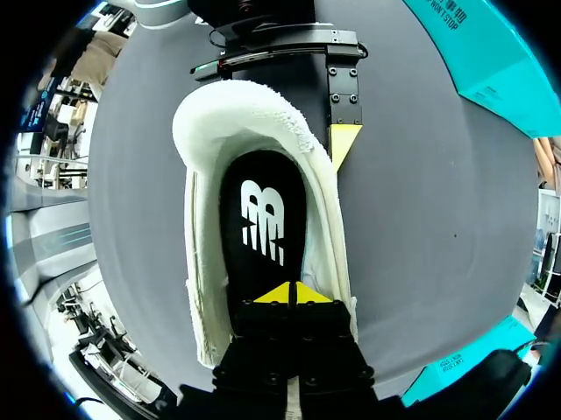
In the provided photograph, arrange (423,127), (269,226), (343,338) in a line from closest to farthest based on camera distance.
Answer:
(343,338), (269,226), (423,127)

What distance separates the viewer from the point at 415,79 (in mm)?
124

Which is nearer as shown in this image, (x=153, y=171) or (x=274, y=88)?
(x=274, y=88)

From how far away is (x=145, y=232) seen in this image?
0.179 meters

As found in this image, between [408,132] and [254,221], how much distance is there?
15.7 centimetres

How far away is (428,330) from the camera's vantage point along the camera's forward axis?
6.28 inches

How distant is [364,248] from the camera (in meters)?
0.154

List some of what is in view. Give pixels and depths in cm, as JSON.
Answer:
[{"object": "black insole", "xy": [263, 218], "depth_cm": 10.8}]

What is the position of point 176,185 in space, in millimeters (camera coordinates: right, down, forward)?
(-125, -31, 165)

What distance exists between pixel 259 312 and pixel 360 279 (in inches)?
4.55

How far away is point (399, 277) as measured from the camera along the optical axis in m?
0.155

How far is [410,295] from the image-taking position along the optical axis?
15.6 centimetres

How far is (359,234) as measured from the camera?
0.153 m

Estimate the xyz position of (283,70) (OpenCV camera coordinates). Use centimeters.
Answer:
(-1.1, -14.2, 13.9)

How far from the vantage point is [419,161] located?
13.8 centimetres

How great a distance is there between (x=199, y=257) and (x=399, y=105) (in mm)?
202

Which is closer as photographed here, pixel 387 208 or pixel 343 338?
pixel 343 338
